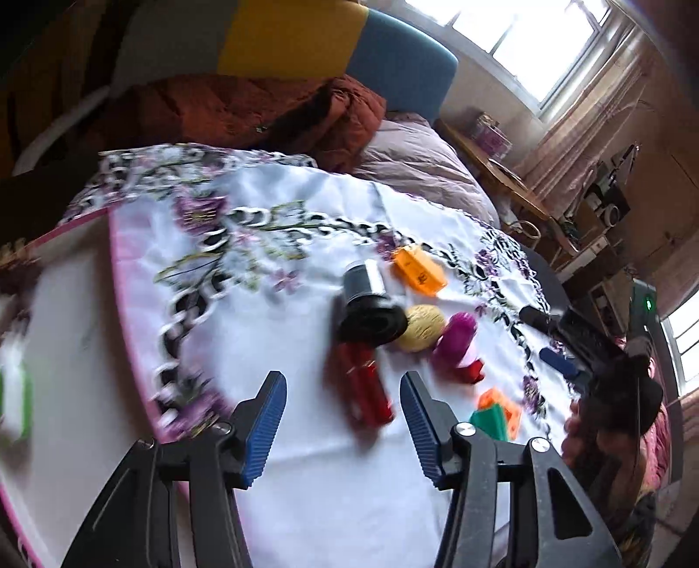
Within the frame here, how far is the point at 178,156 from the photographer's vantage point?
9.79 inches

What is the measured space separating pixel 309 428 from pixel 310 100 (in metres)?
0.63

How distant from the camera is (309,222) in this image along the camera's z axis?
0.29 metres

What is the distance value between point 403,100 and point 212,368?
942 mm

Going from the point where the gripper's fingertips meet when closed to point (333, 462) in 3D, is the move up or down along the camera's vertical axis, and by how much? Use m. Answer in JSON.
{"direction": "down", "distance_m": 0.080}

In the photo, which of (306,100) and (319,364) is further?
(306,100)

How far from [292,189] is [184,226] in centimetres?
14.2

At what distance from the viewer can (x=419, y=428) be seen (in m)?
0.08

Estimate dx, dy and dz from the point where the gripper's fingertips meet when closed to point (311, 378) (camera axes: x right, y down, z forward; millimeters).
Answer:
(-24, 22, 71)

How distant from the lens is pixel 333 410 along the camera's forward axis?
0.20 metres

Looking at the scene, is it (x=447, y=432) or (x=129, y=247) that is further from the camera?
(x=129, y=247)

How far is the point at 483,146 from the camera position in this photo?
3.336 feet

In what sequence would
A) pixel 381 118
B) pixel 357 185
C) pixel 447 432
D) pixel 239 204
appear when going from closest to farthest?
pixel 447 432, pixel 239 204, pixel 357 185, pixel 381 118

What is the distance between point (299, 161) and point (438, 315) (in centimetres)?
29.7

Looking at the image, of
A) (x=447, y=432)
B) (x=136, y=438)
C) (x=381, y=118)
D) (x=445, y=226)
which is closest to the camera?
(x=447, y=432)

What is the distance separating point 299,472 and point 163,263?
0.20 m

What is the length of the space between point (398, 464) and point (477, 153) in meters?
1.12

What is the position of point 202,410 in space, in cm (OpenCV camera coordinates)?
(-9.6, 7.1, 15.4)

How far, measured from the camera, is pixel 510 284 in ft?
1.39

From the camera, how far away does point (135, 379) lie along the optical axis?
0.14 m

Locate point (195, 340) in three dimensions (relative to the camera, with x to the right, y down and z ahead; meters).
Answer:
(-0.111, 0.026, 0.177)

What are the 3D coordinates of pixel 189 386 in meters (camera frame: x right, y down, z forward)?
(-0.108, 0.057, 0.160)

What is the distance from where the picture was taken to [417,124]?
0.67 meters

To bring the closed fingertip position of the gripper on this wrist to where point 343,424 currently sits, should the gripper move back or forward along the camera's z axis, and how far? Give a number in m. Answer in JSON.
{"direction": "forward", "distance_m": 0.060}

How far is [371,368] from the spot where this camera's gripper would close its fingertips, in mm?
76

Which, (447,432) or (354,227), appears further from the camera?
(354,227)

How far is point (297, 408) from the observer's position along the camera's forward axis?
0.604ft
